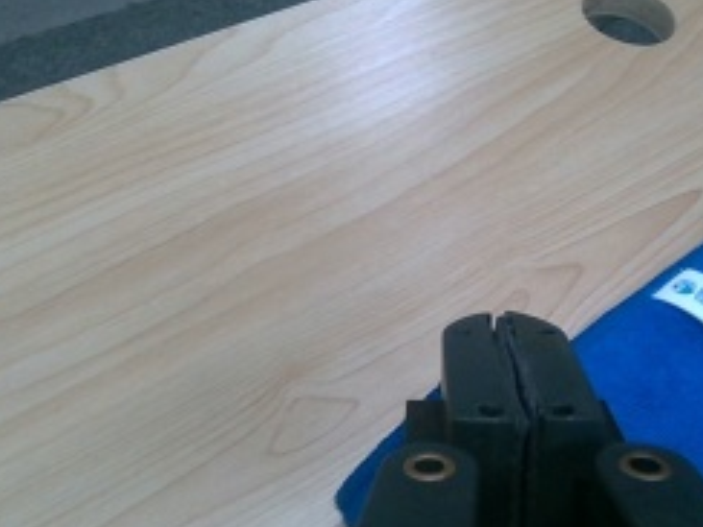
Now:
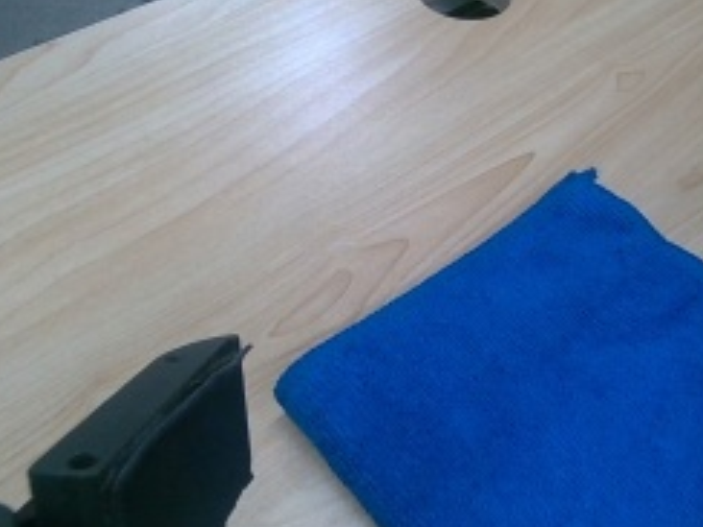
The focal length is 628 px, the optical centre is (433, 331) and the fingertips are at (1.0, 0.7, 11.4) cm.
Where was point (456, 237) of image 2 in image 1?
[630, 268]
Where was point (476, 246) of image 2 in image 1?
[651, 278]
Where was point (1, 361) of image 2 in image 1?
[199, 343]
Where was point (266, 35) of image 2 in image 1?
[438, 41]
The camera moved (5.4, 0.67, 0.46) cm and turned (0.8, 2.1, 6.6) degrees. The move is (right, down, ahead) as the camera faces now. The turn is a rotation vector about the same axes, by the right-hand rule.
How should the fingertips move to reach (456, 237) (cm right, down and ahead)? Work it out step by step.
In image 1: (630, 268)
Lens distortion: small
Without the rotation = (630, 268) rotated by (-0.8, -2.1, -6.6) degrees = (597, 257)
Parallax in x = 597 - 456 = 141 px
Pixels from centre = 597 - 433 = 164 px
Depth = (focal length · move right - pixels from centre · move ahead) / parallax = (628 · 5.4 - 164 · 0.46) / 141 = (3391.2 - 75.44) / 141 = 3315.76 / 141 = 23.5 cm
Right of the camera = (x - centre x) · depth / focal length = (456 - 433) · 23.5 / 628 = 0.9 cm
Down from the camera = (y - centre y) · depth / focal length = (237 - 331) · 23.5 / 628 = -3.5 cm
Offset = (right, down, depth) - fingertips = (0.9, -3.5, 23.5) - (1.0, 0.7, 11.4) = (-0.1, -4.2, 12.1) cm
Between the fingers? no
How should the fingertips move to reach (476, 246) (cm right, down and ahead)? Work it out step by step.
In image 1: (651, 278)
Lens distortion: small
Without the rotation = (651, 278) rotated by (-0.8, -2.1, -6.6) degrees = (618, 264)
Parallax in x = 618 - 476 = 142 px
Pixels from centre = 618 - 433 = 185 px
Depth = (focal length · move right - pixels from centre · move ahead) / parallax = (628 · 5.4 - 185 · 0.46) / 142 = (3391.2 - 85.1) / 142 = 3306.1 / 142 = 23.3 cm
Right of the camera = (x - centre x) · depth / focal length = (476 - 433) · 23.3 / 628 = 1.6 cm
Down from the camera = (y - centre y) · depth / focal length = (246 - 331) · 23.3 / 628 = -3.2 cm
Offset = (right, down, depth) - fingertips = (1.6, -3.2, 23.3) - (1.0, 0.7, 11.4) = (0.6, -3.9, 11.9) cm
Between the fingers? no
